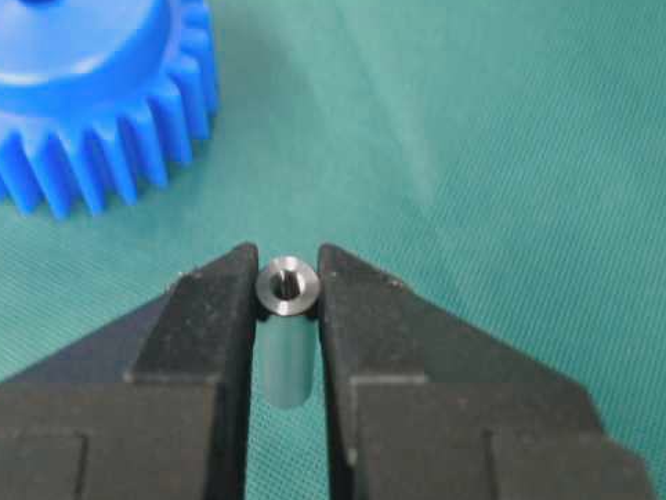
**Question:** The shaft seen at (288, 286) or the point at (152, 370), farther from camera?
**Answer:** shaft seen at (288, 286)

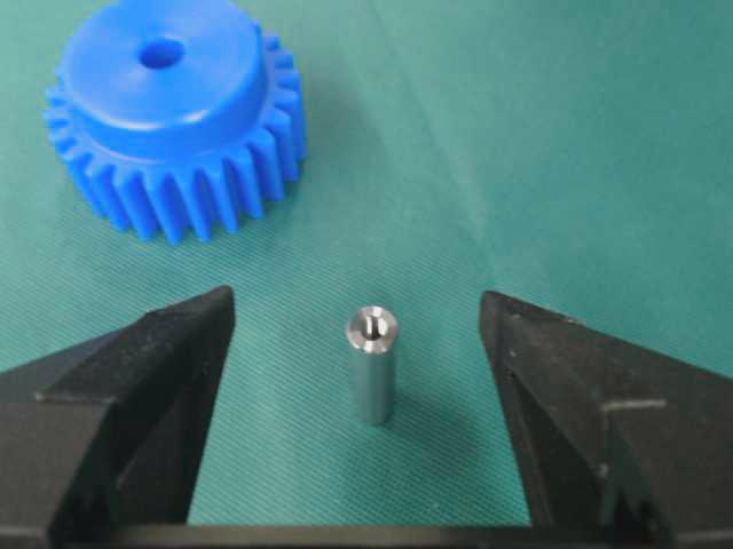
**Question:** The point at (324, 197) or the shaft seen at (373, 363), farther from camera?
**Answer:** point at (324, 197)

